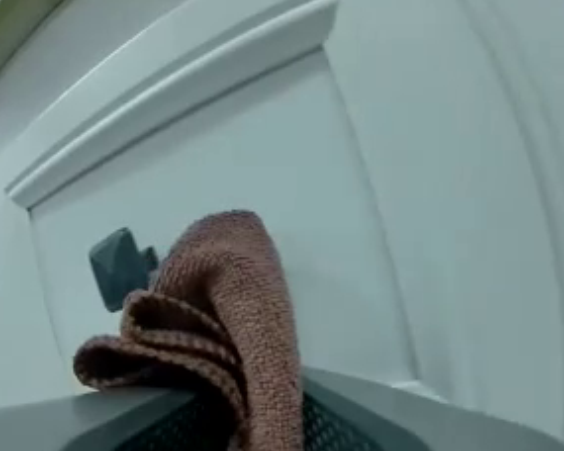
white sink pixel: not in view
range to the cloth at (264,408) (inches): 2.9
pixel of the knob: (121,264)
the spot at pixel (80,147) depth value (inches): 5.2
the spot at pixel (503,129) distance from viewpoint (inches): 3.2
